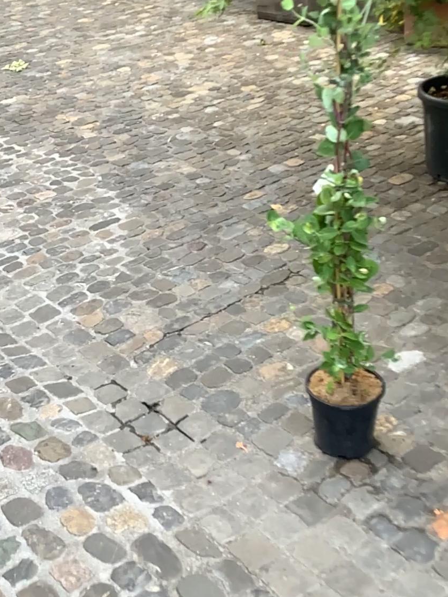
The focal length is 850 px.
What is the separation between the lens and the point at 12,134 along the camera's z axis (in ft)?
15.8

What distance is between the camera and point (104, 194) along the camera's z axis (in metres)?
4.02

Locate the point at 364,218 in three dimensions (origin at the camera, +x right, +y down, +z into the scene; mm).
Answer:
(343, -197, 2086)

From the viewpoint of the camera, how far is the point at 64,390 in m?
2.64

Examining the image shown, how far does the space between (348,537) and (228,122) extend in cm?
320

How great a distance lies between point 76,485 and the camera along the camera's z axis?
224cm

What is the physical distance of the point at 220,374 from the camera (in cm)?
271

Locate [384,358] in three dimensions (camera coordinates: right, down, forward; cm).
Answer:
(50, 18, 268)

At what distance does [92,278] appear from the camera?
3.29 m

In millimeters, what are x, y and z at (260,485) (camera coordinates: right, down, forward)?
(95, 493, 2267)

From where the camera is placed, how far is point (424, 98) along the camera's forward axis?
151 inches

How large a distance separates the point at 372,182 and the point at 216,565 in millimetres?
2432

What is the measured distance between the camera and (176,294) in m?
3.16

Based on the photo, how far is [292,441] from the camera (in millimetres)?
2428
